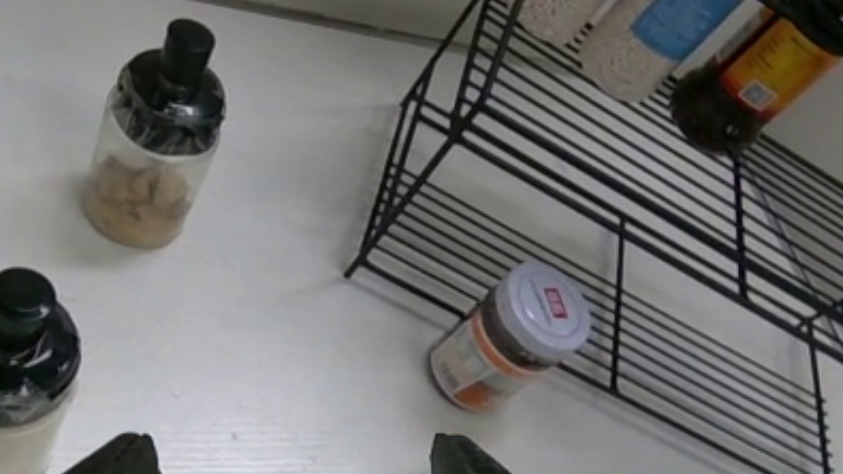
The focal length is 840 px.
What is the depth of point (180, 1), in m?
0.64
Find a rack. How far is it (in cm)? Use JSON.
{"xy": [824, 248], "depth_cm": 86.7}
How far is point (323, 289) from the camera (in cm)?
55.6
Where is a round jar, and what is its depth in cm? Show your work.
Location: (530, 323)
Edge pixels: (448, 398), (573, 284)
Size in the image = √((573 − 448)² + (398 − 284)²) = 169 px
Actual size ≈ 10.6 cm
Depth = focal length × actual size ÷ size in the image = 840 × 10.6 ÷ 169 = 52.7 cm
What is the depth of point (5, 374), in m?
0.32
